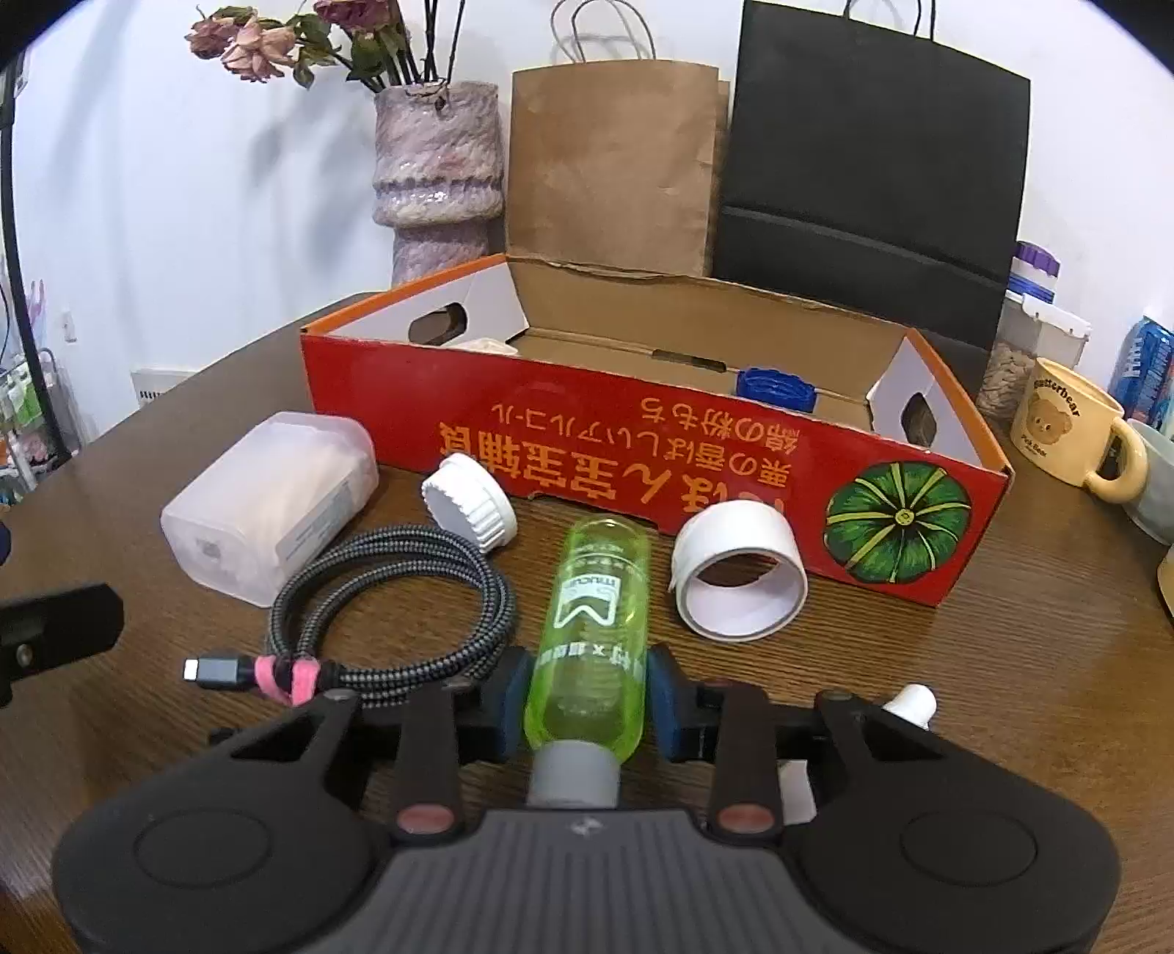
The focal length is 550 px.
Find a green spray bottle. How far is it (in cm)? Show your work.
Location: (598, 632)
Endpoints: (538, 659), (645, 663)
Span in pixels = √((645 − 538)² + (663 − 659)²) = 107 px
Physical span ≈ 2.6 cm
Depth = focal length × physical span / span in pixels = 550 × 2.6 / 107 = 13.4 cm
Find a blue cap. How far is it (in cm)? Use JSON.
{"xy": [776, 387], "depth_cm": 32.6}
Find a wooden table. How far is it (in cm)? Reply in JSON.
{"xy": [1028, 697], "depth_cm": 16.2}
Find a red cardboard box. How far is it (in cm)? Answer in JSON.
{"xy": [660, 470], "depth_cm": 21.1}
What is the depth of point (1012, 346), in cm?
35.4
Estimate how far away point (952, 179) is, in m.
0.290
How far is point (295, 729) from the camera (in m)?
0.074
